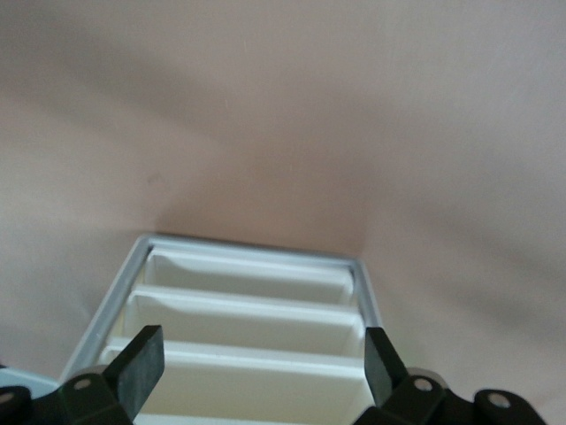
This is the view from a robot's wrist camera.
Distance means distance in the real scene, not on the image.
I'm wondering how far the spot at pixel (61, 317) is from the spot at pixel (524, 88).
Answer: 68.0 cm
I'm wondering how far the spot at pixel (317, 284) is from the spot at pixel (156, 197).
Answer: 22.8 cm
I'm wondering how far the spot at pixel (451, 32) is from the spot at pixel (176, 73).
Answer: 25.5 cm
